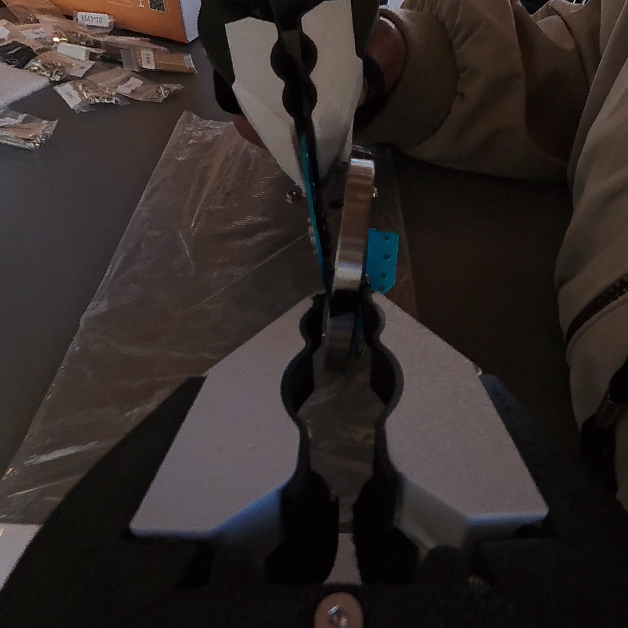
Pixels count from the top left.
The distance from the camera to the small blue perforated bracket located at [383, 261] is 0.179 m.
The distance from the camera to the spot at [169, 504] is 0.068 m.
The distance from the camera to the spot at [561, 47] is 0.290 m.
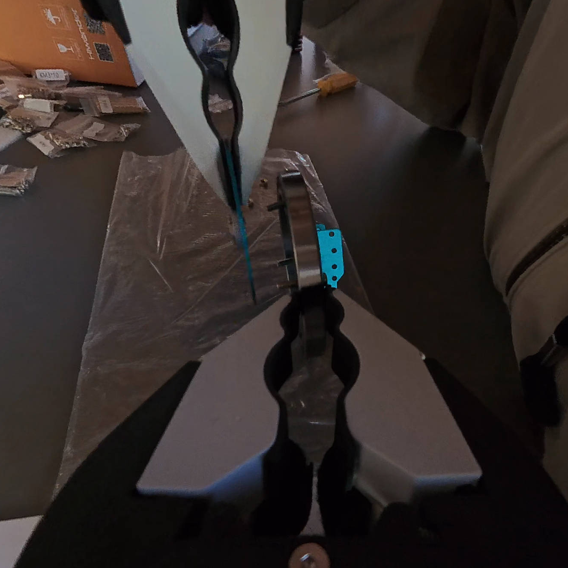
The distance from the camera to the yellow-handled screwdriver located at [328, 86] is 0.452 m.
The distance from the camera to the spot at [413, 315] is 0.224 m.
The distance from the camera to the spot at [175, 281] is 0.243 m.
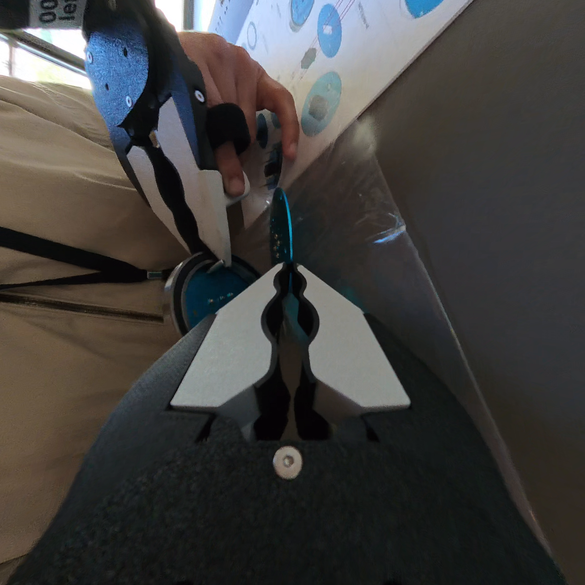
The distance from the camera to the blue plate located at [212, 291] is 0.174 m.
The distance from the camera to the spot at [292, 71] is 0.202 m.
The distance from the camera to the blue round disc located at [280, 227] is 0.162 m.
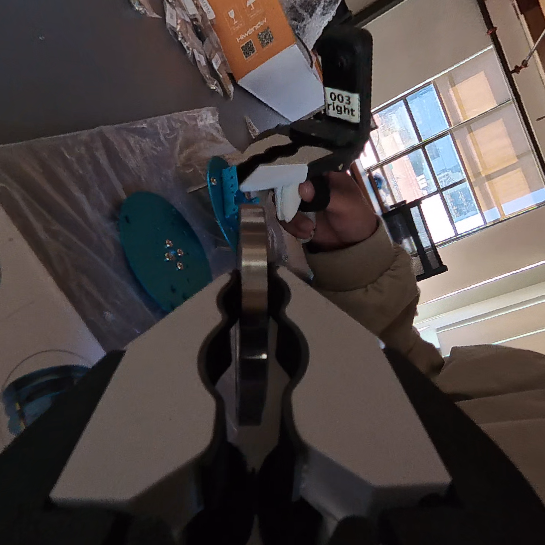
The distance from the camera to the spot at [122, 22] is 0.308 m.
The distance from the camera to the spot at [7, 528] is 0.055 m.
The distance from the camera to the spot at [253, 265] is 0.132 m.
